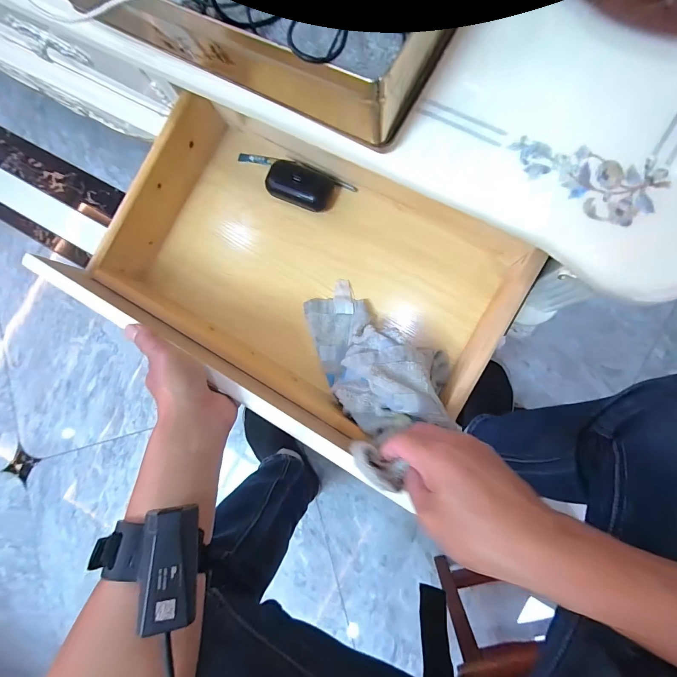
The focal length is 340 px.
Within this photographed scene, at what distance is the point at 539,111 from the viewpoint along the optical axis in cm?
27.0

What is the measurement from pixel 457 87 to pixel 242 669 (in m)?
0.516

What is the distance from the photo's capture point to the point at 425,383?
1.162ft

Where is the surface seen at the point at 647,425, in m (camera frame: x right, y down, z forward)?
(0.267, 0.075, 0.293)

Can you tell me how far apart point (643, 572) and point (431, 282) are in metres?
0.330

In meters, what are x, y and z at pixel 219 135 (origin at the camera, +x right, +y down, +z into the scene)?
(-0.167, -0.287, 0.479)

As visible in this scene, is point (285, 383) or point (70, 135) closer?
point (285, 383)

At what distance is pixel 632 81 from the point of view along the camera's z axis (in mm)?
263

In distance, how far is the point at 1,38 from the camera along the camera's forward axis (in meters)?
0.607

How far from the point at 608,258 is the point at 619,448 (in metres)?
0.175

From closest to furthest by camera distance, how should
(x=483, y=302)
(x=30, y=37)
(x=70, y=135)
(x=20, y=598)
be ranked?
(x=483, y=302) < (x=30, y=37) < (x=20, y=598) < (x=70, y=135)

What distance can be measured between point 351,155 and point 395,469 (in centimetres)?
27.7

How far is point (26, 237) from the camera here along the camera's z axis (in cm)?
86.5

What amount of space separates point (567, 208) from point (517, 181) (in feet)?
0.145

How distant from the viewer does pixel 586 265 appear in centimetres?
27.2

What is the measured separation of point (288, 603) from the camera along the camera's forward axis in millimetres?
723

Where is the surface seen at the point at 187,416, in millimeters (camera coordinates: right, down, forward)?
(-125, 64, 280)

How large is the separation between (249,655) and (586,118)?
0.522 metres

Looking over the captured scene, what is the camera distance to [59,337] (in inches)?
33.27

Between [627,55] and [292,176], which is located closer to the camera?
[627,55]

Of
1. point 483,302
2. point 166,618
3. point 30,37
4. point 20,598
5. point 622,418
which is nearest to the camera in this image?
point 166,618

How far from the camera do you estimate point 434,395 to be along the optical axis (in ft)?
1.155

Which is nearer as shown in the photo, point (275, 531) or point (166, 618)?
point (166, 618)
